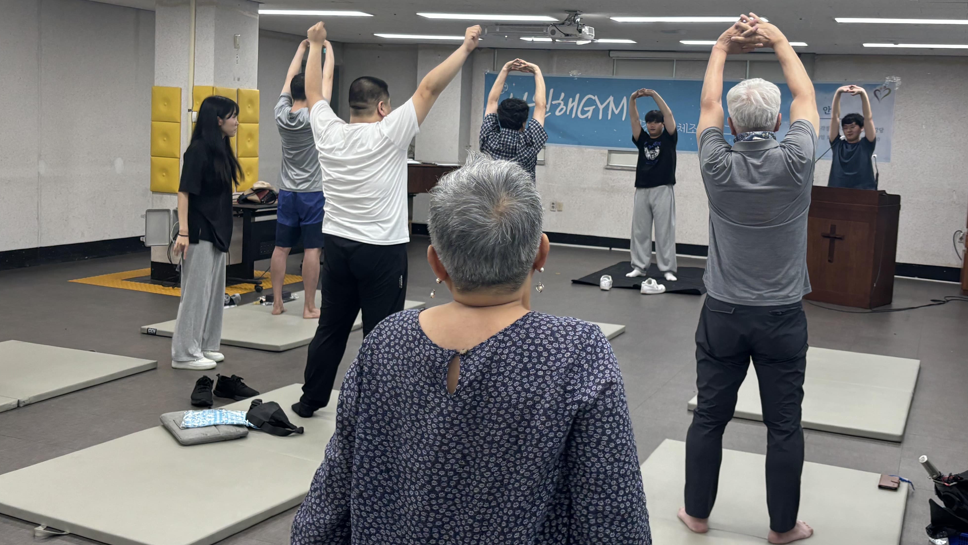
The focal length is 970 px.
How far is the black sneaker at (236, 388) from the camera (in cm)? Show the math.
Edge pixels: (214, 384), (259, 393)
Real span parallel to the image plane: about 22.8 cm
Apparent span = sqrt((259 - 214)^2 + (393 - 384)^2) = 46 px
Depth = focal length * real span / apparent span = 970 * 22.8 / 46 = 480.8 cm
